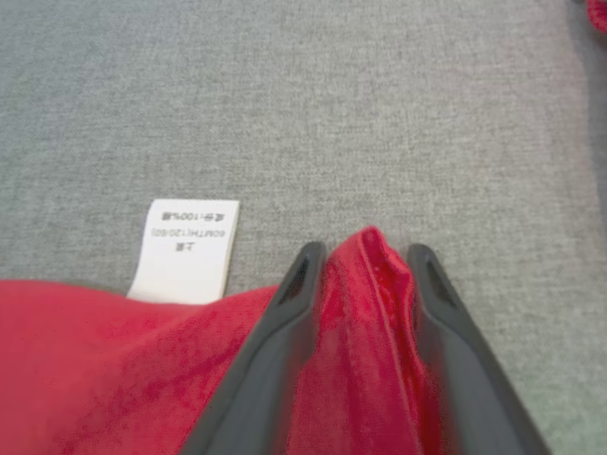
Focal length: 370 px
Pixel (244, 450) and pixel (404, 133): which of them is farther from the lens?
Answer:
Pixel (404, 133)
Pixel (175, 86) and pixel (202, 335): which of them is farther from the lens?
Answer:
Pixel (175, 86)
Pixel (162, 289) and pixel (596, 436): which of them is farther from the lens?
Answer:
Pixel (162, 289)
Work out how far pixel (131, 359) is from the camera's viewpoint. Round it.
Answer:
10 centimeters
